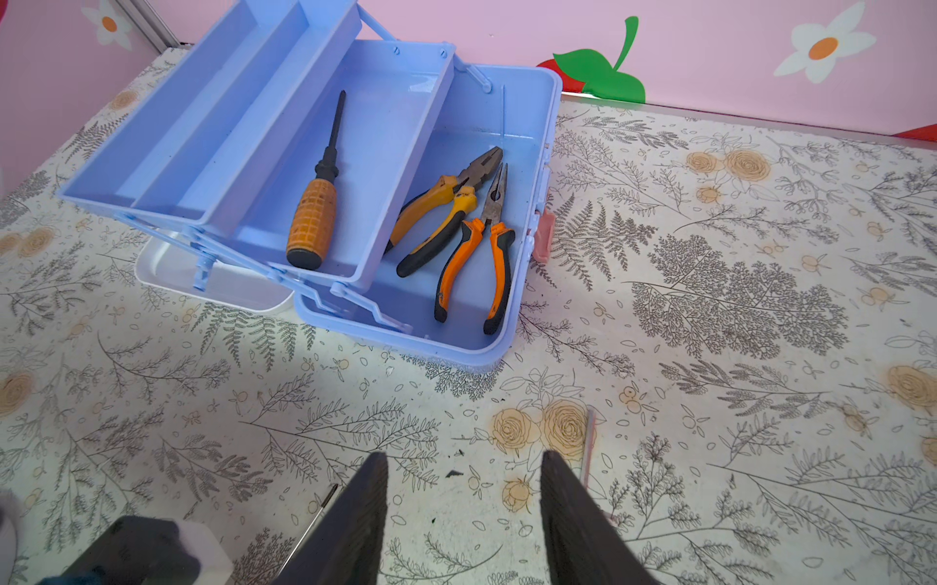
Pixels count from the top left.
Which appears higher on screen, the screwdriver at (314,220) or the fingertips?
the screwdriver at (314,220)
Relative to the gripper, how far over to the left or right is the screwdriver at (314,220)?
96 mm to the left
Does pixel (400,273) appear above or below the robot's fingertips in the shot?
above
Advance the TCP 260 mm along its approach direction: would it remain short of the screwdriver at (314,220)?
no
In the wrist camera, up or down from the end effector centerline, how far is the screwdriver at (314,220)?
24 mm up
